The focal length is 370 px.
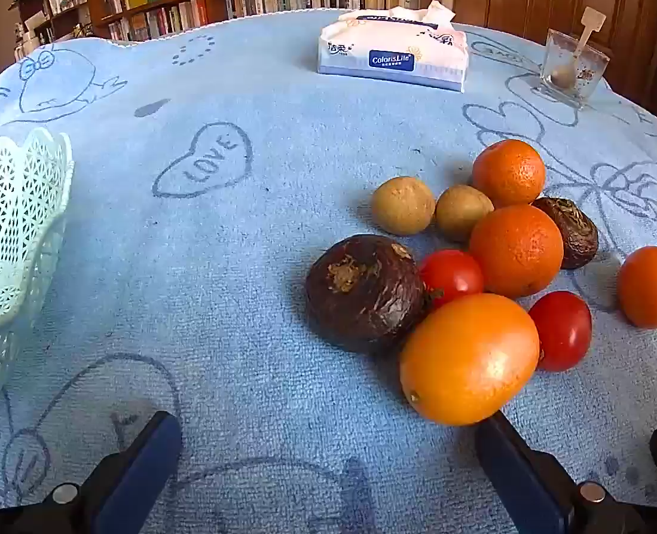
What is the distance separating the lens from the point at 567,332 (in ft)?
0.343

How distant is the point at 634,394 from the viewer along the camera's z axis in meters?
0.106

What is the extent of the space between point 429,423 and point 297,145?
17.3 cm

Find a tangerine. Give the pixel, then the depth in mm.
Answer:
[517, 251], 120 mm

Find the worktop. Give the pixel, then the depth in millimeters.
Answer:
(269,293), 141 millimeters

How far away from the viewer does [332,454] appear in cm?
10.0

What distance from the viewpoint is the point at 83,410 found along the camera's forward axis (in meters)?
0.105

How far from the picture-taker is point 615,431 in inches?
3.81

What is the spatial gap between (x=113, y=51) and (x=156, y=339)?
468 mm

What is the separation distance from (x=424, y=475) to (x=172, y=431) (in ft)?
0.254

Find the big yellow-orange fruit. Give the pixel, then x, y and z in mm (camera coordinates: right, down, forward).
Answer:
[470,357], at (37, 23, 89)

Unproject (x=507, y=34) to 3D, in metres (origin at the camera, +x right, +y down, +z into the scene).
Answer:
(0.271, -0.368, 0.434)

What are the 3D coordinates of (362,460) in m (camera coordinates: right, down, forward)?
(0.010, 0.057, 0.098)

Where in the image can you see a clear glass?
(565, 71)

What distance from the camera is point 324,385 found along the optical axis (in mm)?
116

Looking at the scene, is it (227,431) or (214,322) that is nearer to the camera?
(227,431)

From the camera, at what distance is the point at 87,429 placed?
0.328ft

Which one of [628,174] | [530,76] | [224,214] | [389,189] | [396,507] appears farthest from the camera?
[530,76]

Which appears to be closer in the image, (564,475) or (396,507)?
(564,475)

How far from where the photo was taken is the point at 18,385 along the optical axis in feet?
0.357

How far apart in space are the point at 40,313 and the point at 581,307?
0.228 m
